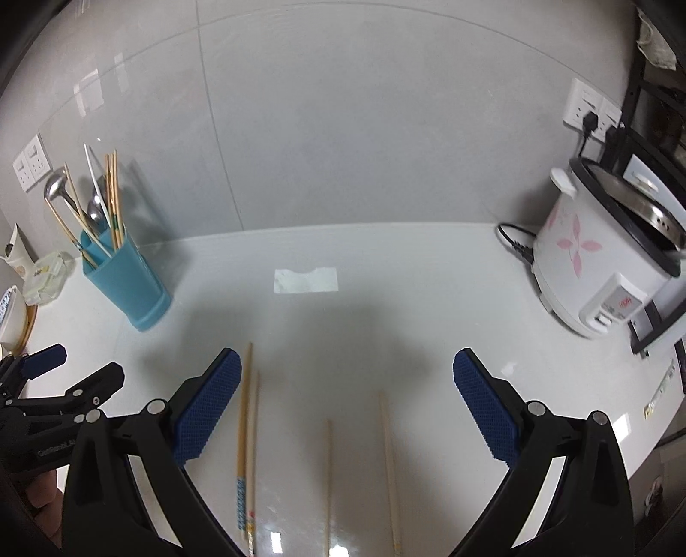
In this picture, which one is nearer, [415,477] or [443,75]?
[415,477]

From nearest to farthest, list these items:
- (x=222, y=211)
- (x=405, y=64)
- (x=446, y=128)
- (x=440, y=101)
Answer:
(x=405, y=64) → (x=440, y=101) → (x=446, y=128) → (x=222, y=211)

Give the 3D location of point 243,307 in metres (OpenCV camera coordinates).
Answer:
(-0.142, 0.038, 0.332)

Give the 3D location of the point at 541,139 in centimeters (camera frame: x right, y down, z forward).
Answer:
(31.1, -22.6, 29.8)

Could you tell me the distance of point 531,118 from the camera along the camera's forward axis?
0.271m

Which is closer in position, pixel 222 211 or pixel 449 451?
pixel 449 451

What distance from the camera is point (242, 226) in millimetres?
411

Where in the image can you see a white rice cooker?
(600, 266)

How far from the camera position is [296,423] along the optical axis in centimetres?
24.5

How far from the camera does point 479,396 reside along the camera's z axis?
0.083 meters

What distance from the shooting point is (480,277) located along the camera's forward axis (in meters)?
0.369

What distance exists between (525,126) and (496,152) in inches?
2.75

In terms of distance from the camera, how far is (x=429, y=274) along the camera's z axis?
0.371m

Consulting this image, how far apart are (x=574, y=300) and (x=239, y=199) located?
1.678ft

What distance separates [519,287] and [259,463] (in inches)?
16.95

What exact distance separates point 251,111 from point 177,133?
113 mm

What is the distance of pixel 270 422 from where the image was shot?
0.243 m

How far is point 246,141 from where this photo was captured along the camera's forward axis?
295 mm
